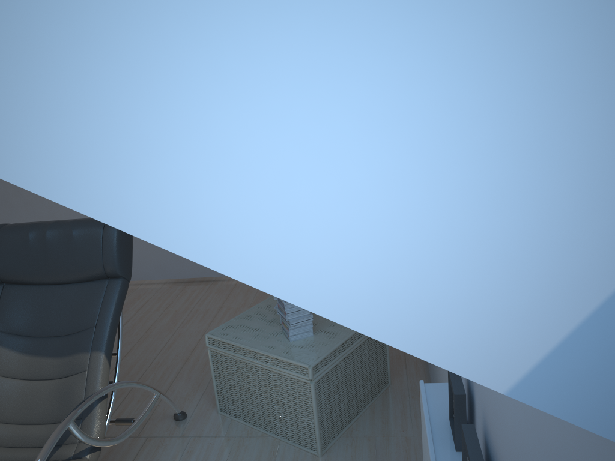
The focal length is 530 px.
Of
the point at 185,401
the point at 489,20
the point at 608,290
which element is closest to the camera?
the point at 489,20

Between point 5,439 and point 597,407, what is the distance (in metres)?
2.61

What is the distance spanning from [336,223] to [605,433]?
27 centimetres

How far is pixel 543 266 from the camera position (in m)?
0.38

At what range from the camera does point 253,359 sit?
2751mm

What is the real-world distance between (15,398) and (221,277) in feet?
9.15

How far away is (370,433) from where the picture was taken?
278cm

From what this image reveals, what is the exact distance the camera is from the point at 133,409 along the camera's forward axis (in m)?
3.20

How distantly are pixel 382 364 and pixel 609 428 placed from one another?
279cm

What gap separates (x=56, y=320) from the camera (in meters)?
2.54

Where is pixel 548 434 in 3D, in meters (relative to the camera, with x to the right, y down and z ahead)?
(0.34, 0.29, 0.74)

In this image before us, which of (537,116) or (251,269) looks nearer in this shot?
(537,116)

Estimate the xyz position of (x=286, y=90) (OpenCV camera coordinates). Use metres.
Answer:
(-0.01, -0.10, 0.37)

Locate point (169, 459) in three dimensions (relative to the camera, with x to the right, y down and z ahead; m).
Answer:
(-0.71, 1.18, 2.74)

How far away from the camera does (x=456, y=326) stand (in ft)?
1.32

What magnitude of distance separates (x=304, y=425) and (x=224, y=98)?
99.5 inches

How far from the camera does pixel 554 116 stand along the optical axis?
0.35 meters

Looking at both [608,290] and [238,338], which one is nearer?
[608,290]

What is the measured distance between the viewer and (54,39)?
377mm

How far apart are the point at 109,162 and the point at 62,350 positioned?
7.78 feet

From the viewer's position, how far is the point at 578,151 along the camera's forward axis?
36cm

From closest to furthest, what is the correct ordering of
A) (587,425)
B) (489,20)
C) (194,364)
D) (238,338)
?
(489,20)
(587,425)
(238,338)
(194,364)
